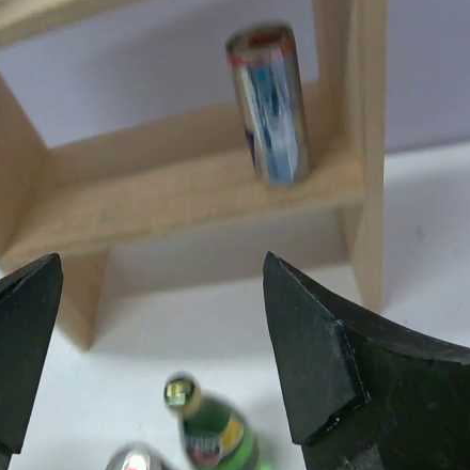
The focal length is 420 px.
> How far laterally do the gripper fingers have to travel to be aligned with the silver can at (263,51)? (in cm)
Right: 7 centimetres.
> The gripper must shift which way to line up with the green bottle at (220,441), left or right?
Right.
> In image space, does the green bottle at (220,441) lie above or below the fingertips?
Below.
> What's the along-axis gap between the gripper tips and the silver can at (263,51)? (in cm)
Around 21 centimetres.
